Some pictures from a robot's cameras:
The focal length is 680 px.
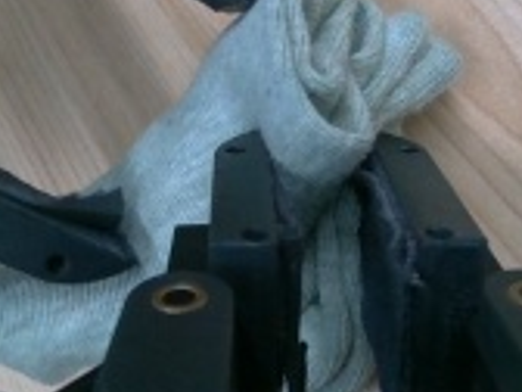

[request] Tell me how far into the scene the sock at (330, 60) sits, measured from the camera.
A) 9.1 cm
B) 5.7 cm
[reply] A) 9.1 cm
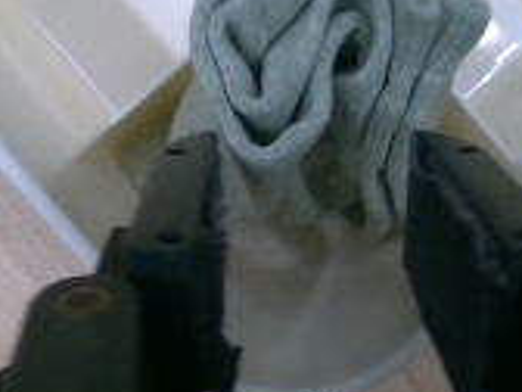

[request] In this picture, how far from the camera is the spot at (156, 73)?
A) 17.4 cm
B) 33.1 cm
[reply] A) 17.4 cm
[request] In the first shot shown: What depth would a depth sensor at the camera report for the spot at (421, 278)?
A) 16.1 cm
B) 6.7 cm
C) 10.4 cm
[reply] B) 6.7 cm
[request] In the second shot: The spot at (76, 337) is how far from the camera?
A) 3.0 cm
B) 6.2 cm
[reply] B) 6.2 cm
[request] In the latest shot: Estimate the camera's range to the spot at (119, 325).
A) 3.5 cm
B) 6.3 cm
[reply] B) 6.3 cm
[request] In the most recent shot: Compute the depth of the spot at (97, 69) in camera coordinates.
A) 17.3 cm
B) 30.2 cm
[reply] A) 17.3 cm
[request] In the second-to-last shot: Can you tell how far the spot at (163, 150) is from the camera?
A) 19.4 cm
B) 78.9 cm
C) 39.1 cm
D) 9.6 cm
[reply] D) 9.6 cm
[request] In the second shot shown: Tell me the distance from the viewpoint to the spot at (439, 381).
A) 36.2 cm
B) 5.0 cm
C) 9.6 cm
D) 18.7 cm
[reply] D) 18.7 cm
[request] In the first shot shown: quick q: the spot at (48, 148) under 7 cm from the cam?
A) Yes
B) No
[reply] B) No
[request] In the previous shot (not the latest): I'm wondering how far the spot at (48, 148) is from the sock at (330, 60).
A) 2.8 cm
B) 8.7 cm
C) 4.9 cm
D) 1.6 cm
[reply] B) 8.7 cm
